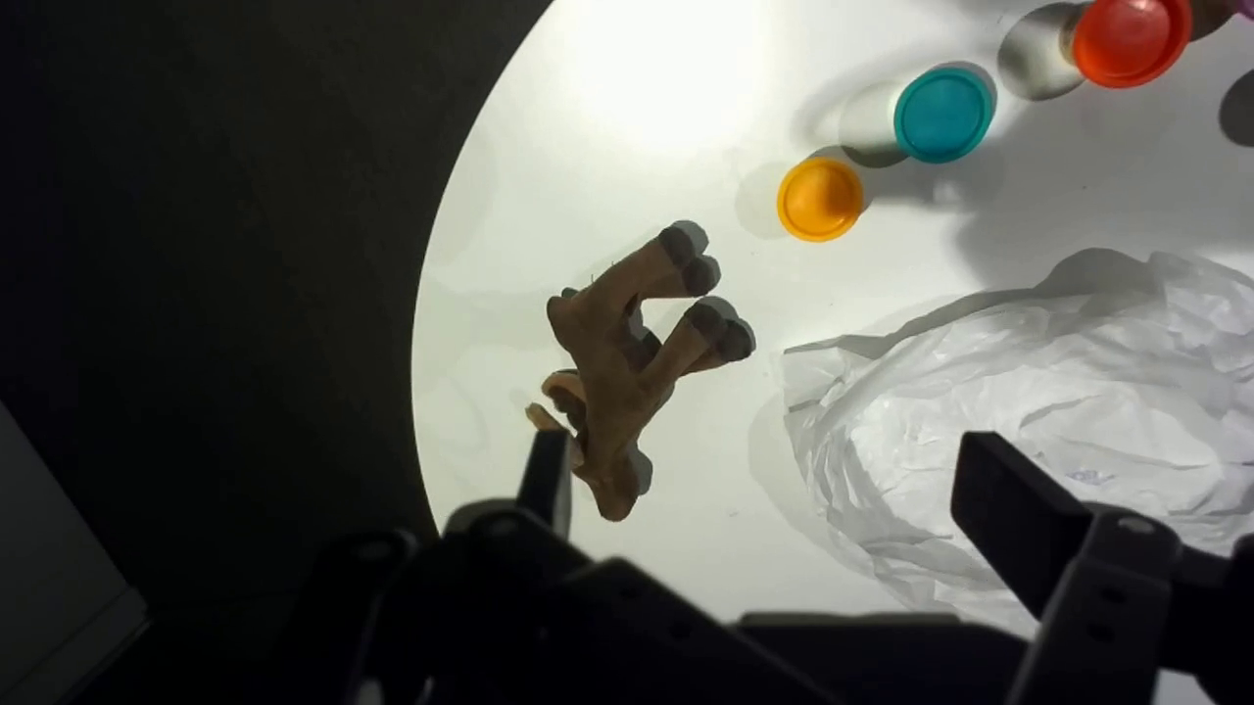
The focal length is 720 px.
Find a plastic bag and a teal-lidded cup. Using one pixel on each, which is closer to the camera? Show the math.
Plastic bag: at (1094, 365), depth ≈ 48.5 cm
Teal-lidded cup: at (942, 118), depth ≈ 40.7 cm
Depths: 40.7 < 48.5
Closer: teal-lidded cup
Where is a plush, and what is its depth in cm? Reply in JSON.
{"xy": [611, 393], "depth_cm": 52.7}
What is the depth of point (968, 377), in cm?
48.4
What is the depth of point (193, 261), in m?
1.61
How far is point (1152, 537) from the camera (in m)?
0.11
